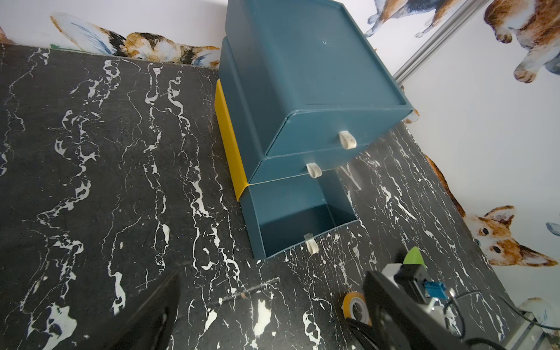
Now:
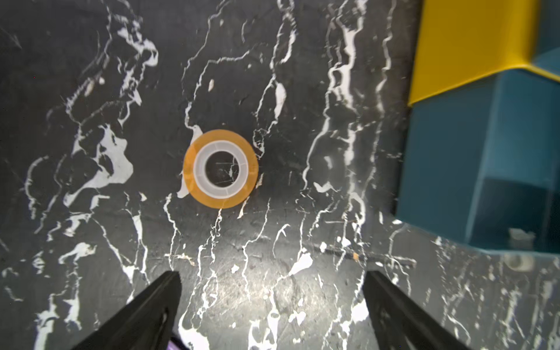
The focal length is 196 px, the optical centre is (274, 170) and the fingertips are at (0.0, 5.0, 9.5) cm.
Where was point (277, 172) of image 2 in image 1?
[177, 272]
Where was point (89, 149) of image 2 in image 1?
[41, 326]
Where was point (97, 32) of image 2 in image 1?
[39, 251]
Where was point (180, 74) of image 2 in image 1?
[100, 248]
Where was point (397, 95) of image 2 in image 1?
[231, 198]
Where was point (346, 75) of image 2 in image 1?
[200, 202]
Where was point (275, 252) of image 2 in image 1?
[190, 322]
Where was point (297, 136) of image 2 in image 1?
[182, 246]
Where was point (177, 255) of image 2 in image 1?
out of view
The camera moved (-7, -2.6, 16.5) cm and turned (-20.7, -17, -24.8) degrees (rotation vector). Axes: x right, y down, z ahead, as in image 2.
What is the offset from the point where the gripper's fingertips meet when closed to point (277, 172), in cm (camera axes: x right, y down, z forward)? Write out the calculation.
In image 1: (177, 272)
Lens distortion: small
Without the rotation = (177, 272) rotated by (20.7, 17, 24.8) degrees = (232, 160)
Parallax in x = 232 − 277 = -45 px
Pixels from centre = 232 − 274 = -42 px
Depth = (focal length × move right − pixels from centre × move ahead) / parallax = (196 × (-7) − (-42) × 16.5) / (-45) = (-1372 − (-693)) / (-45) = -679 / (-45) = 15.1 cm
Right of the camera = (x − centre x) × depth / focal length = (277 − 274) × 15.1 / 196 = 0.2 cm
Down from the camera = (y − centre y) × depth / focal length = (172 − 170) × 15.1 / 196 = 0.2 cm
Offset = (right, down, depth) − fingertips = (0.2, 0.2, 15.1) − (0.0, 5.0, 9.5) = (0.2, -4.8, 5.6) cm
Between the fingers? no
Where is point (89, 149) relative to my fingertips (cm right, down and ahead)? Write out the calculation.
In image 1: (41, 326)
Lens distortion: small
Without the rotation = (41, 326) rotated by (20.7, 17, 24.8) degrees = (145, 151)
Parallax in x = 145 − 89 = 56 px
Pixels from centre = 145 − 274 = -129 px
Depth = (focal length × move right − pixels from centre × move ahead) / parallax = (196 × (-7) − (-129) × 16.5) / 56 = (-1372 − (-2128.5)) / 56 = 756.5 / 56 = 13.5 cm
Right of the camera = (x − centre x) × depth / focal length = (89 − 274) × 13.5 / 196 = -12.7 cm
Down from the camera = (y − centre y) × depth / focal length = (149 − 170) × 13.5 / 196 = -1.4 cm
Offset = (right, down, depth) − fingertips = (-12.7, -1.4, 13.5) − (0.0, 5.0, 9.5) = (-12.7, -6.4, 4.0) cm
Between the fingers? no
